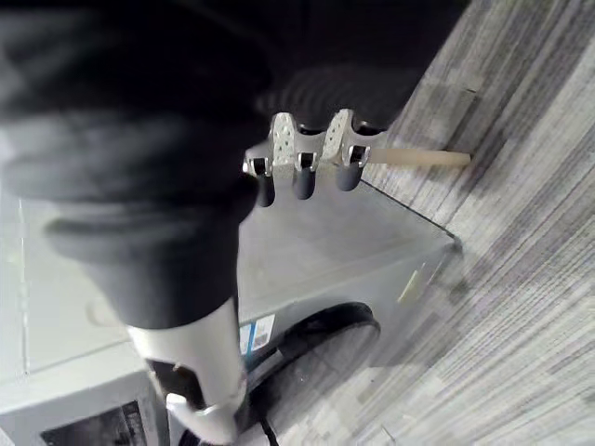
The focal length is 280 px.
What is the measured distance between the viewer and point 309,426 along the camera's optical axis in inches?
54.85

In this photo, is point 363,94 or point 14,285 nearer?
point 363,94

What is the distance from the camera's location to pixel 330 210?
0.618 metres

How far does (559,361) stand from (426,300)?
0.275 meters

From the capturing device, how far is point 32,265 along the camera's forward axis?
35.6 cm

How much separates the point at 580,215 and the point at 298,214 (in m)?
0.493

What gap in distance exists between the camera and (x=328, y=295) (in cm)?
43.7

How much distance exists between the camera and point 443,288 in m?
0.703

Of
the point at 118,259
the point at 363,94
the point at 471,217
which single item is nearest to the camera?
the point at 118,259

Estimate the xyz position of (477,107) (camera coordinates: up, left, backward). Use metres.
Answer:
(0.256, -0.381, -0.571)

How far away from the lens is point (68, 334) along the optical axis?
0.979 feet

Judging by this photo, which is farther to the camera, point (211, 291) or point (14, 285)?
point (14, 285)

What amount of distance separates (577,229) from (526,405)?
0.394 meters

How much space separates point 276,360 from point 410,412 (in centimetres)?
71.0

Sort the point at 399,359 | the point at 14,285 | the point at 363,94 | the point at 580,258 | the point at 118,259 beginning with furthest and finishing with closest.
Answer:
the point at 399,359, the point at 580,258, the point at 14,285, the point at 363,94, the point at 118,259

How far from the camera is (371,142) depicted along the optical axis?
14.9 centimetres

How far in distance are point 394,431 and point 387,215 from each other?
2.508 ft

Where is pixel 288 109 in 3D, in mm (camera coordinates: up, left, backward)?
(35, 0, -79)

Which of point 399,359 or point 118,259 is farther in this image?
point 399,359

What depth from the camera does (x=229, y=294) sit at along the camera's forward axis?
6.7 cm

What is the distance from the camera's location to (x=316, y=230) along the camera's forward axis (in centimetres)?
54.5

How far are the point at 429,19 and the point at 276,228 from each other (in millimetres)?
470

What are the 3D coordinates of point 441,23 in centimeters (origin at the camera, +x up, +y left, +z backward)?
(4.6, -3.3, -6.2)
